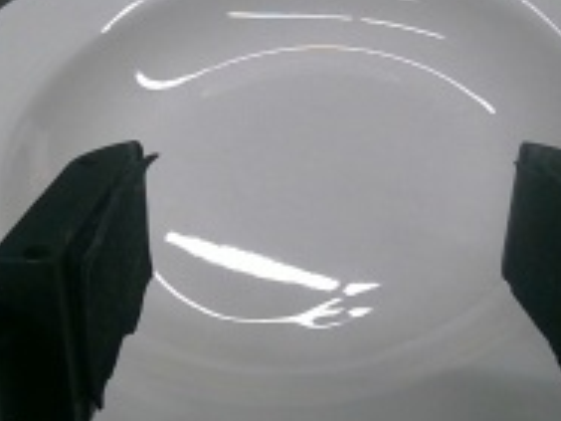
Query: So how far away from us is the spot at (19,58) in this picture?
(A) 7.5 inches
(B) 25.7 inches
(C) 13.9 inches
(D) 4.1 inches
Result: (A)
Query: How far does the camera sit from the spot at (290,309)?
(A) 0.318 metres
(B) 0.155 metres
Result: (B)
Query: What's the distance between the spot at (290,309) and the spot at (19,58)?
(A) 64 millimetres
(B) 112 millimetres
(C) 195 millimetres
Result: (B)
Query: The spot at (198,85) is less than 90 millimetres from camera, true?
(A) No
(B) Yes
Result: (A)
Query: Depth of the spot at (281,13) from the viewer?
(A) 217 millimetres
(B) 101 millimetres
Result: (A)
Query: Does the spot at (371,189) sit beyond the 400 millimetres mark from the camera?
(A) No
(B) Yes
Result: (A)
